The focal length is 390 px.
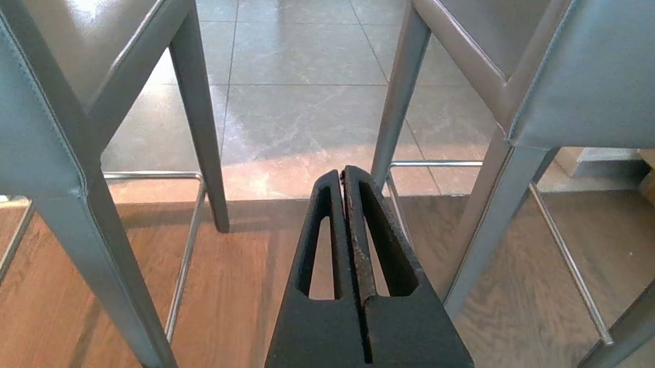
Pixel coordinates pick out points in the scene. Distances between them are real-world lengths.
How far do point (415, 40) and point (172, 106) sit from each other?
934 millimetres

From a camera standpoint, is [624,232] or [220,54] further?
[220,54]

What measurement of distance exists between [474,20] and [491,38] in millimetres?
54

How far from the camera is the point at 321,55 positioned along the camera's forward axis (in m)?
1.709

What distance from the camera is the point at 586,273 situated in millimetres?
962

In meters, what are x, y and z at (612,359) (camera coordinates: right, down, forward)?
(0.516, 0.318, 0.712)

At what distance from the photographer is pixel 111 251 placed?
12.97 inches

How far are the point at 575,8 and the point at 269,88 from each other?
50.39 inches

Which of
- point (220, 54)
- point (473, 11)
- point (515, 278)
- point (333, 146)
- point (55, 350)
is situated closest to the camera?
point (473, 11)

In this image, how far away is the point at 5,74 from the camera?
0.205 m

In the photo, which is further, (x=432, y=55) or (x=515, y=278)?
(x=432, y=55)

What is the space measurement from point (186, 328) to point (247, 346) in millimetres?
130

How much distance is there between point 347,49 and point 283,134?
683 mm

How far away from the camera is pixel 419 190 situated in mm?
1136

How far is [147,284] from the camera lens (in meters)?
0.825

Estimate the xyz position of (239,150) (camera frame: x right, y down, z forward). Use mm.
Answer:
(-273, -104, 1215)

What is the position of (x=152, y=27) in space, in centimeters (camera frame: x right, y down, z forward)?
(-18.3, -16.5, 40.9)

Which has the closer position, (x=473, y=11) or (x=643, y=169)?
(x=473, y=11)

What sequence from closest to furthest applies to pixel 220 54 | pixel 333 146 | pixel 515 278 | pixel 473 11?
pixel 473 11 < pixel 515 278 < pixel 333 146 < pixel 220 54

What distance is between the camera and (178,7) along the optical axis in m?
0.504

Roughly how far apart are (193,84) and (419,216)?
2.218 ft

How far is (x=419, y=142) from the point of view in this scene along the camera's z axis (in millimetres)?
1301

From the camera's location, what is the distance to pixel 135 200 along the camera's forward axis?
1.005m
